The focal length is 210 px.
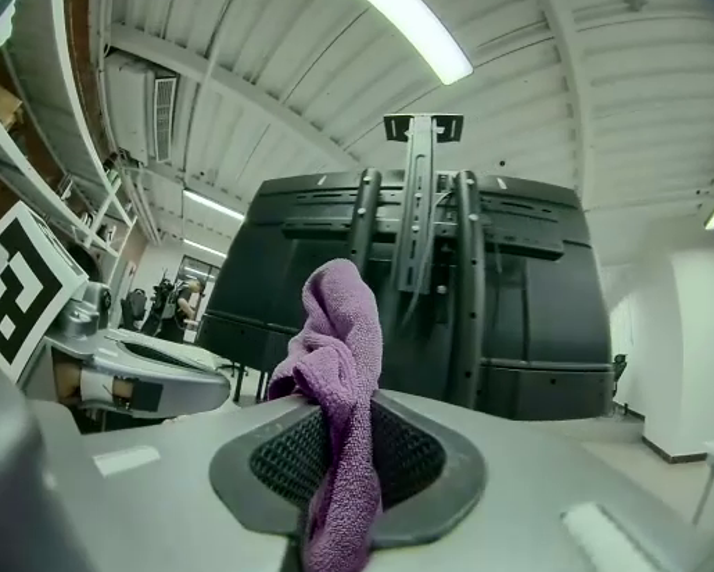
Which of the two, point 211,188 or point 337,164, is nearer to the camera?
point 337,164

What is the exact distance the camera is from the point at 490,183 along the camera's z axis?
542 millimetres

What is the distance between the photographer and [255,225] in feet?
2.14

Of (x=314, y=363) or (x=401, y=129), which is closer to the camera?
(x=314, y=363)

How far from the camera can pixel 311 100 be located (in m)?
1.38

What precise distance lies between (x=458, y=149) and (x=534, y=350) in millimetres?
1926

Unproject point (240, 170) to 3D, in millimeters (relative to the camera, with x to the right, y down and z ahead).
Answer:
(-1493, -1486, 2262)

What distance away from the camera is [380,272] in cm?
44.9

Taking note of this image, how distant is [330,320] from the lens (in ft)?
0.40

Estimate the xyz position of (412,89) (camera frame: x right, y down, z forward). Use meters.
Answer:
(0.420, -1.450, 1.177)

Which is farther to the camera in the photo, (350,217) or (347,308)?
(350,217)

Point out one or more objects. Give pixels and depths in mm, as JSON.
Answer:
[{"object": "cloth", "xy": [338, 396], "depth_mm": 84}, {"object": "screen", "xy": [534, 297], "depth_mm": 398}]

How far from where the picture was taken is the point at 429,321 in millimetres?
399

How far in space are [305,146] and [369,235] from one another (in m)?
1.77

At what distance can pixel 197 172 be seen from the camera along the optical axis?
2305 mm

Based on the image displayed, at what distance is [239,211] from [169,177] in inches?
46.61

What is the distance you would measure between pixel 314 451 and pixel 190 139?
10.201 ft

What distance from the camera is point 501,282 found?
0.43 metres
